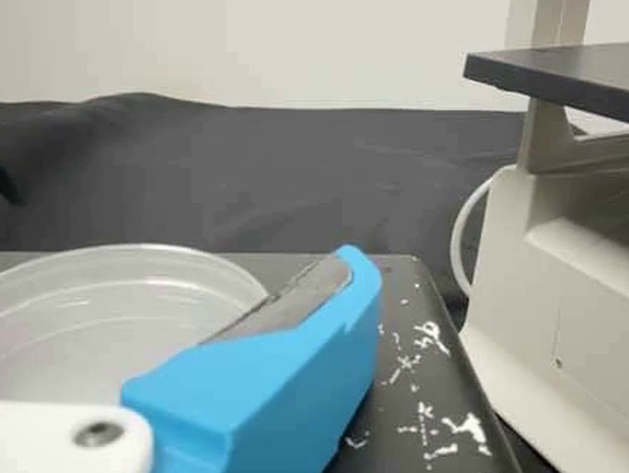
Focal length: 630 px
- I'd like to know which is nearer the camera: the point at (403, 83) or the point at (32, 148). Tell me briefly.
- The point at (32, 148), I think.
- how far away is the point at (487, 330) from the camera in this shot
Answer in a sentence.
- It's 37.1cm away.
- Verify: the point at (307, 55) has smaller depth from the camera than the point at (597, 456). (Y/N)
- N.
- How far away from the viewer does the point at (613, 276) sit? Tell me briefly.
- Around 28.8cm.
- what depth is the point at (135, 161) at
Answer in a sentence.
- I'd say 72.2cm.
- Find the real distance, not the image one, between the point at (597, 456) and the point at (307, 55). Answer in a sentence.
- That's roughly 78.7cm.
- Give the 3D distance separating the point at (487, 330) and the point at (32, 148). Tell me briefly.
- About 51.7cm, straight-line.
